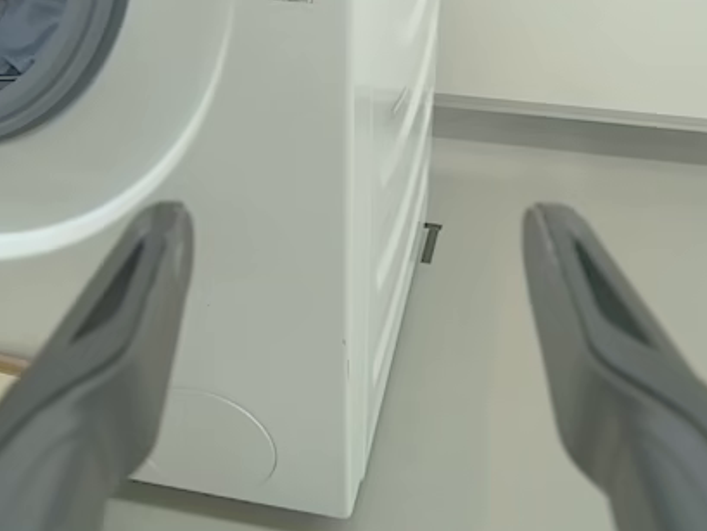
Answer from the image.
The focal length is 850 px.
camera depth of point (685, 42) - 39.3 in
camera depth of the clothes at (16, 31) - 22.1 in
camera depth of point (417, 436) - 28.4 in
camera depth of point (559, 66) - 41.1 in
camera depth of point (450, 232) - 37.6 in
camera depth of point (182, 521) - 25.5 in
